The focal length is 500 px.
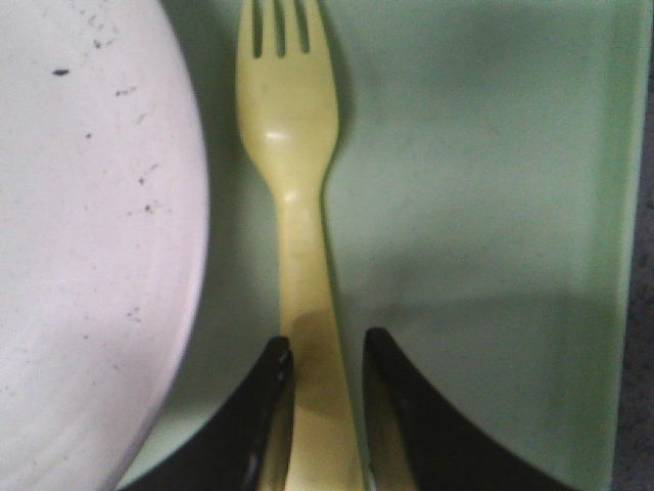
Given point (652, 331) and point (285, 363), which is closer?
point (285, 363)

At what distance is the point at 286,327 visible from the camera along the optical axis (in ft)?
0.43

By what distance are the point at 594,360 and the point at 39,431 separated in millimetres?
142

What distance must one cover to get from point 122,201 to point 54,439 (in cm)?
6.1

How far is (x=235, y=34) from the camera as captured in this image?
133mm

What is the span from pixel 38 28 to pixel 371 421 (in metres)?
0.13

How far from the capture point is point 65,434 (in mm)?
124

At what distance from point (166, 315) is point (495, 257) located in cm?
8.4

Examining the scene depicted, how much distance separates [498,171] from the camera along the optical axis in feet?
0.44

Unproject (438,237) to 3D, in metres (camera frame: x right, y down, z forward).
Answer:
(0.030, 0.001, 0.133)

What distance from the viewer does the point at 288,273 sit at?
0.13 metres

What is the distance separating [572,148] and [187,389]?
0.390 ft

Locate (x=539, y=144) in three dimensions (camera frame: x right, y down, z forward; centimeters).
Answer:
(5.6, -2.3, 13.3)

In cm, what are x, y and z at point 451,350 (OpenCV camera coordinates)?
(3.3, 3.1, 13.3)

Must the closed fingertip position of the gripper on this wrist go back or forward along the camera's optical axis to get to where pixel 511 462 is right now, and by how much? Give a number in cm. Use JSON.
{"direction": "back", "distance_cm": 5.1}

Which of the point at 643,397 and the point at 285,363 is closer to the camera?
the point at 285,363

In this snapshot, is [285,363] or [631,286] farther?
[631,286]

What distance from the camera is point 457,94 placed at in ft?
0.44

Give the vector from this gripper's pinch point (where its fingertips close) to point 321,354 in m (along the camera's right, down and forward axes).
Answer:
(-0.004, -0.001, 0.012)

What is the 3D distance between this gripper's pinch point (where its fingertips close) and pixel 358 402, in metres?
0.02

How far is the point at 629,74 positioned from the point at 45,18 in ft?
0.49

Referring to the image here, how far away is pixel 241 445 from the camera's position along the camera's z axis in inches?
2.81

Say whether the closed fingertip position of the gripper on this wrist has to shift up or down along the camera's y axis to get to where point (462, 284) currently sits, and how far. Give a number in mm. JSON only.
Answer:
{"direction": "up", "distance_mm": 18}

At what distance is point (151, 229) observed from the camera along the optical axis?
5.05 inches

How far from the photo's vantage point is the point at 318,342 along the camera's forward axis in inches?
5.05
